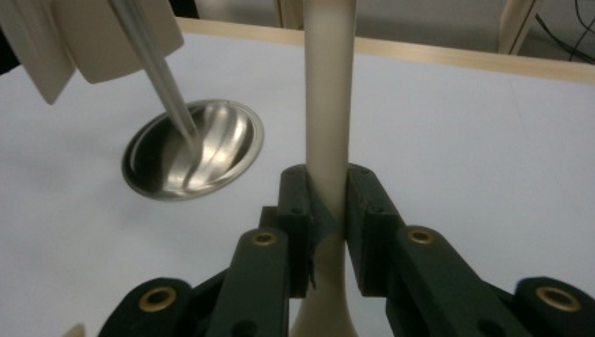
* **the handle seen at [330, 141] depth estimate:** 3.2 in
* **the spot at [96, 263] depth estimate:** 9.7 in
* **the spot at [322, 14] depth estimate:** 3.0 in
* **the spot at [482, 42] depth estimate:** 64.2 in
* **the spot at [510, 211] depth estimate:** 9.1 in
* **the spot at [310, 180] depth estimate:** 3.4 in
